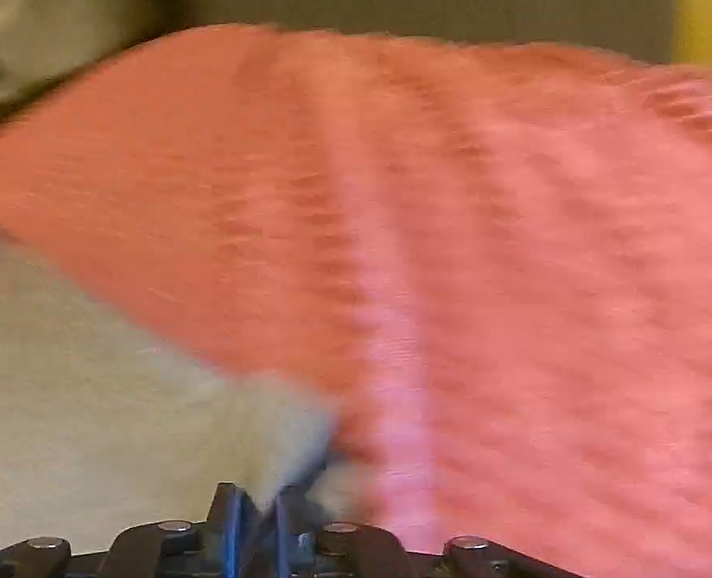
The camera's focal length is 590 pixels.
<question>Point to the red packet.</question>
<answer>No red packet visible.</answer>
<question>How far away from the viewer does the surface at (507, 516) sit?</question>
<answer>6.6 inches.</answer>
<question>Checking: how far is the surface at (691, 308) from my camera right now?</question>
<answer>8.4 inches.</answer>
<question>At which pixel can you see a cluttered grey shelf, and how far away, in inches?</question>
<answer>Can't see any cluttered grey shelf.</answer>
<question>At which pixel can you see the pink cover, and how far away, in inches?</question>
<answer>(568, 297), 9.0 inches</answer>
